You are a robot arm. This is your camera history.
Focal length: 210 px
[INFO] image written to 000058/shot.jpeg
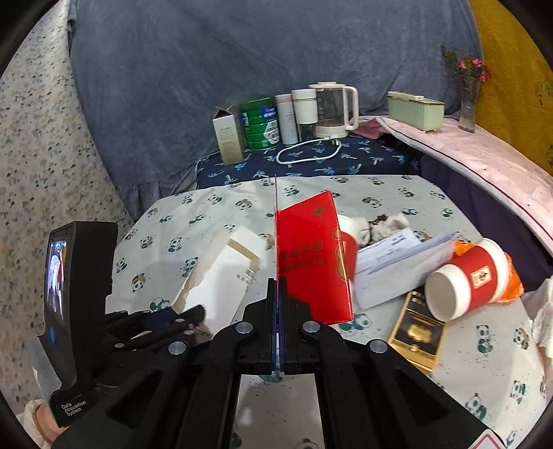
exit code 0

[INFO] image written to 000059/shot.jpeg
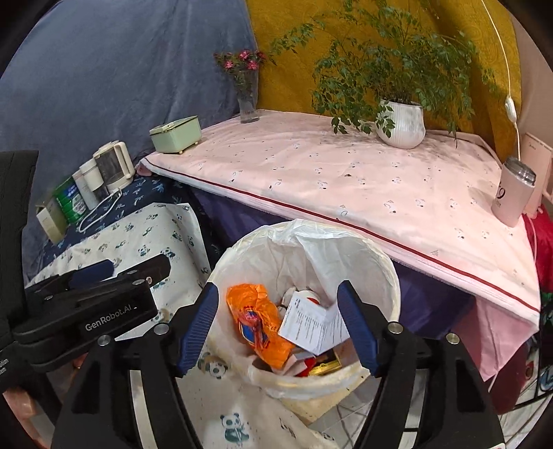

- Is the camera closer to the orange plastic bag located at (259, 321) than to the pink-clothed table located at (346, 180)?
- Yes.
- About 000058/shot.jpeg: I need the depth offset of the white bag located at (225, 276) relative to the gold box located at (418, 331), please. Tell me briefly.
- Estimated 8.0 cm.
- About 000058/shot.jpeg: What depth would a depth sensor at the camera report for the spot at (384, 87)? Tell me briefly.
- Roughly 69.5 cm.
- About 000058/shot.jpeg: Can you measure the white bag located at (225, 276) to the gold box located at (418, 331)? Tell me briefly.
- Around 21.2 cm.
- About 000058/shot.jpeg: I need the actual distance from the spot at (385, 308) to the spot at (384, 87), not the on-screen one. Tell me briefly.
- It's about 94.2 cm.
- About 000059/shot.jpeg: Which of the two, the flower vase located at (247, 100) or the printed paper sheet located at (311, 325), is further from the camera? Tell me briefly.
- It would be the flower vase.
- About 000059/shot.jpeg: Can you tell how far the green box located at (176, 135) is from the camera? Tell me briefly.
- It's roughly 66.9 cm from the lens.
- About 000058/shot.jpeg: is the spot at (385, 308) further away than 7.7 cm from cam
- Yes.
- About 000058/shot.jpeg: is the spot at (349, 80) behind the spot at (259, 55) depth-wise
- Yes.
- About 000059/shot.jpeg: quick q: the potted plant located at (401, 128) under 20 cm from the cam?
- No.
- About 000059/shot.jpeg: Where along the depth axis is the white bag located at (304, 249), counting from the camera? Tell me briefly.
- Estimated at 32.3 cm.
